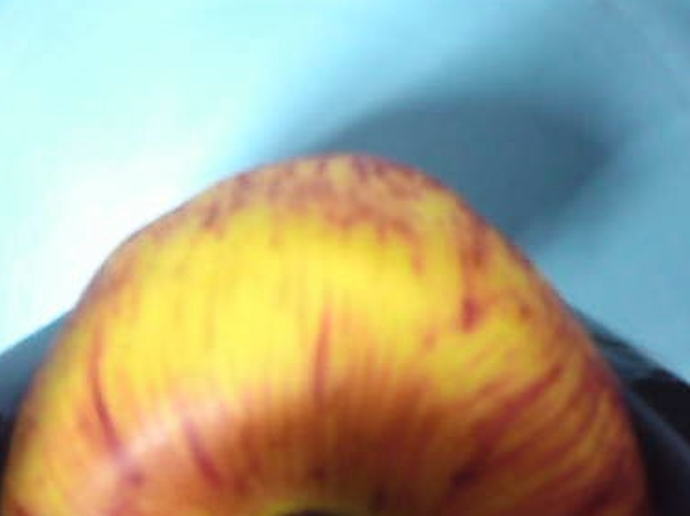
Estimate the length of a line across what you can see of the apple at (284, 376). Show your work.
Physical size ≈ 5.7 cm
Edges: (37, 376), (613, 376)
Apparent size = 613 − 37 = 576 px
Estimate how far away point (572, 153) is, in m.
0.14
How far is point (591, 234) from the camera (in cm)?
14.1
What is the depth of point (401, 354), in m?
0.07
